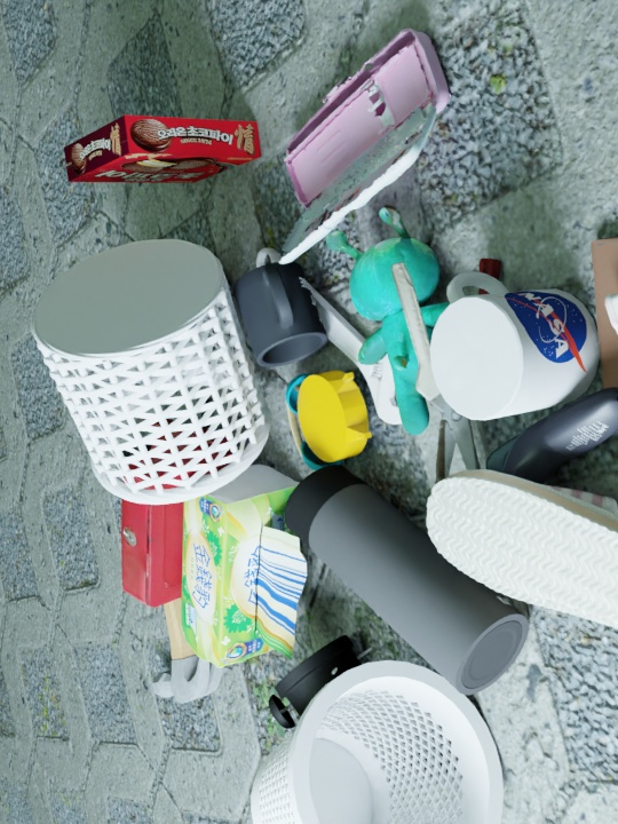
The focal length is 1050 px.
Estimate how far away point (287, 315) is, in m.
0.951
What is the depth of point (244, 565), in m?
1.029
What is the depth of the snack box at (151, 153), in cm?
107.9
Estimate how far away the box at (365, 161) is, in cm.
91.9
